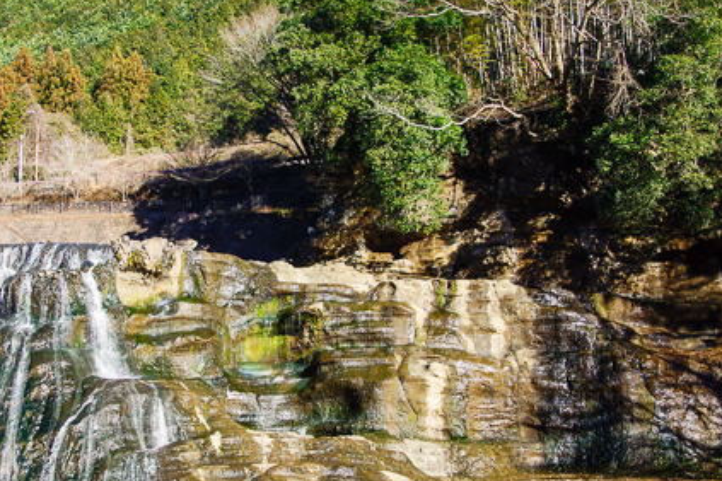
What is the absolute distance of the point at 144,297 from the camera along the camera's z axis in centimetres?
2349

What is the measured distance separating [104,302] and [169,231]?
59.7 ft

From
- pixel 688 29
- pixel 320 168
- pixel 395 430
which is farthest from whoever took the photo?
pixel 320 168

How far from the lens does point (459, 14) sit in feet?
106

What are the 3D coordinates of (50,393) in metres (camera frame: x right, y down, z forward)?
(-7.21, 3.55, 19.40)

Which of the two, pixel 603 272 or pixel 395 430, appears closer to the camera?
pixel 395 430

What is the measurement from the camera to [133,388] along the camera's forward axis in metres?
19.1

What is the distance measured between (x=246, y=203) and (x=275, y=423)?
2299 centimetres

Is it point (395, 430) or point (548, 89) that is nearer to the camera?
point (395, 430)

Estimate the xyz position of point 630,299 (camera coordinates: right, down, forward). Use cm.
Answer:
(755, 166, 2530)

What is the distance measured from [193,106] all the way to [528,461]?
109 feet

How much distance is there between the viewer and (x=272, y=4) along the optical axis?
5223cm

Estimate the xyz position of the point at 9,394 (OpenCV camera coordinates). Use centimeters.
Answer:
(-826, 364, 1956)

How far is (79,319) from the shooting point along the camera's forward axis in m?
22.1

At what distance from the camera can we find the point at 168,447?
1838cm

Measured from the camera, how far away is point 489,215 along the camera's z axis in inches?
1124

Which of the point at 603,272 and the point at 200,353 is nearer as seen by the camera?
the point at 200,353

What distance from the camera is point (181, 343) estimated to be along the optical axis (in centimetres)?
2172

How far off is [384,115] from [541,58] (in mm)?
5683

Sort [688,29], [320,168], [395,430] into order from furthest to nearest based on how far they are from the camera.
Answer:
1. [320,168]
2. [688,29]
3. [395,430]

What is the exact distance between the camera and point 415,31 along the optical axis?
107 feet

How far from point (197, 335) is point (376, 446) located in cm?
555

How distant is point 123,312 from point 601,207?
13803 mm
